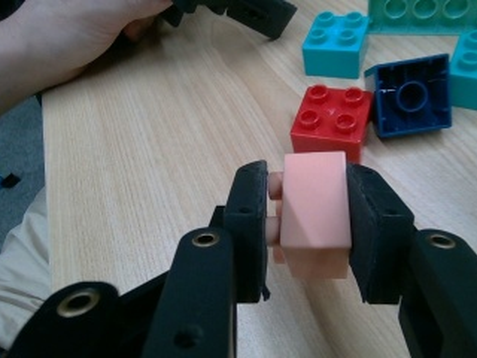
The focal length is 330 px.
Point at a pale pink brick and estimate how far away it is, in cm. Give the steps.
Pixel: (316, 209)
Endpoints: (280, 216), (349, 216)
Span in the image = 349 - 280 = 69 px
Actual span ≈ 2.0 cm
Distance from the camera = focal length × actual span / span in the image = 330 × 2.0 / 69 = 9.6 cm
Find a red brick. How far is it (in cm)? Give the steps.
Pixel: (334, 121)
Endpoints: (297, 114), (366, 126)
Span in the image = √((366 - 297)² + (126 - 114)²) = 70 px
Actual span ≈ 3.1 cm
Distance from the camera = focal length × actual span / span in the image = 330 × 3.1 / 70 = 14.6 cm
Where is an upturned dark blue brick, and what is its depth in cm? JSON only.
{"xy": [412, 97], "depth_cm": 14.8}
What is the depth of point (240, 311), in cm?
12.4
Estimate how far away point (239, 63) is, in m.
0.213
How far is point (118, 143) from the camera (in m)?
0.192
